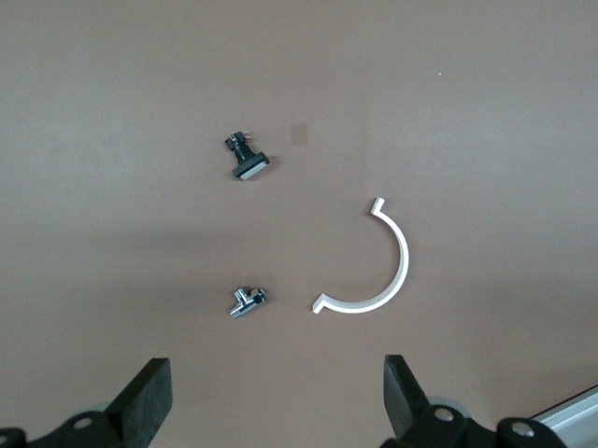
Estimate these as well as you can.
How far away from the viewer does the spot at pixel (61,91) sit? (in centimetres) Roughly is fine. Digits only. 52
Tell me if the spot at pixel (21,113) is beyond 110 centimetres from the camera. no
Please report the distance between the lens and the spot at pixel (98,422). (in centimetres) Roughly is fine. Digits only. 10
